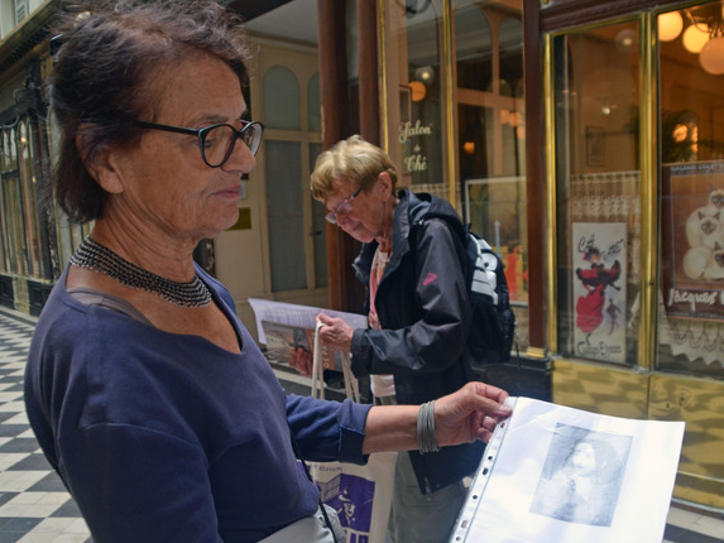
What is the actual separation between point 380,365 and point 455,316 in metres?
0.35

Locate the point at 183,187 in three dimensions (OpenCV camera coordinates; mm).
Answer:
(-307, -145, 1033)

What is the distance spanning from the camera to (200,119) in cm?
102

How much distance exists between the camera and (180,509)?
859 millimetres

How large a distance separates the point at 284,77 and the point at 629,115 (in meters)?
5.29

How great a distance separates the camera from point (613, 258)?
12.9 feet

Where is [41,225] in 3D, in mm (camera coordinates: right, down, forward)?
(-6171, -886, 11531)

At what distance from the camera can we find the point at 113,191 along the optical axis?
3.37 feet

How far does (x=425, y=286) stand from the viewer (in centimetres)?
214

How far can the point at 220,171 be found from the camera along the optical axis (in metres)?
1.07

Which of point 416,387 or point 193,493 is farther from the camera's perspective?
point 416,387

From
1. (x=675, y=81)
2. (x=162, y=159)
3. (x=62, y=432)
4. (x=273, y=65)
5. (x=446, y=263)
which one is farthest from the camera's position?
(x=273, y=65)

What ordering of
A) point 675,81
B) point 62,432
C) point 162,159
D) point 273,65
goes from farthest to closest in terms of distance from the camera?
point 273,65
point 675,81
point 162,159
point 62,432

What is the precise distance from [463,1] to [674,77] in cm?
173

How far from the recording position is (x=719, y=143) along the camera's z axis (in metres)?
3.45

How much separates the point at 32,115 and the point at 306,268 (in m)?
6.51

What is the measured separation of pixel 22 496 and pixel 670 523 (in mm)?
4235

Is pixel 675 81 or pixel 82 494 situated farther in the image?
pixel 675 81

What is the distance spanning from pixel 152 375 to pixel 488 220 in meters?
4.00

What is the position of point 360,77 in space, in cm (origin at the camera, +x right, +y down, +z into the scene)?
(-1, -167, 517)

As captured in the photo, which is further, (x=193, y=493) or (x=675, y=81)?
(x=675, y=81)

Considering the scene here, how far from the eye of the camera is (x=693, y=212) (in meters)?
3.59

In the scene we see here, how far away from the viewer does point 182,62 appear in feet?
3.29
